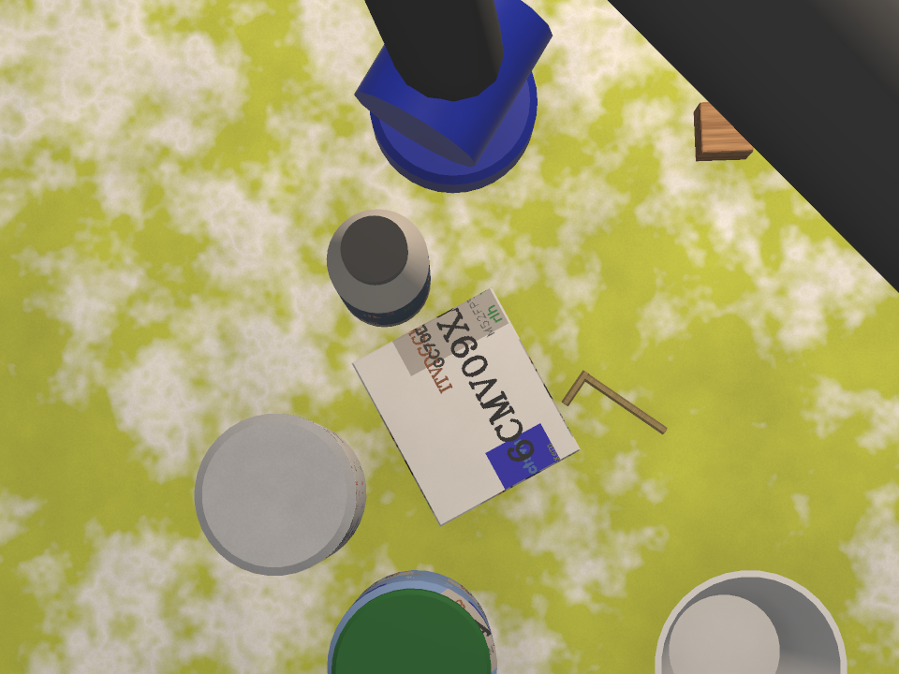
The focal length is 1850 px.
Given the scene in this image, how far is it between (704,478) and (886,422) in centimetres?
9.8

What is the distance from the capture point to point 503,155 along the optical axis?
0.928 metres

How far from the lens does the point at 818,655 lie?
88.4cm

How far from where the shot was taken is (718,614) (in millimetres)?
940

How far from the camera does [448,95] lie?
81.1 centimetres

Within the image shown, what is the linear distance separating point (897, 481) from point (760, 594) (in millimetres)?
101

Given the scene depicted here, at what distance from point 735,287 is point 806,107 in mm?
531

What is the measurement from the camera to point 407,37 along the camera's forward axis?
730 mm

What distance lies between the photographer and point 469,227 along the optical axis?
0.960 metres

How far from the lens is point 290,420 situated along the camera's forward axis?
0.844 meters

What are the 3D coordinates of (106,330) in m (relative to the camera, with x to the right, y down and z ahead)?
(-0.177, -0.003, 0.956)

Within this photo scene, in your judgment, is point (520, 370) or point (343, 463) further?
point (520, 370)

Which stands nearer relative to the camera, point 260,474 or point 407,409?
point 260,474

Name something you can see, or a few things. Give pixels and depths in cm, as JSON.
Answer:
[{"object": "bottle", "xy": [379, 267], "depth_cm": 82.4}, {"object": "block", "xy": [717, 137], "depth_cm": 93.7}]

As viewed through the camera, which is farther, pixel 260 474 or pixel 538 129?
pixel 538 129

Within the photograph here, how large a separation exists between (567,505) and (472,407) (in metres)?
0.076

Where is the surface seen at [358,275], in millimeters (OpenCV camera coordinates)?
(-41, -27, 824)

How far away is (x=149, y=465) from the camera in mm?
951
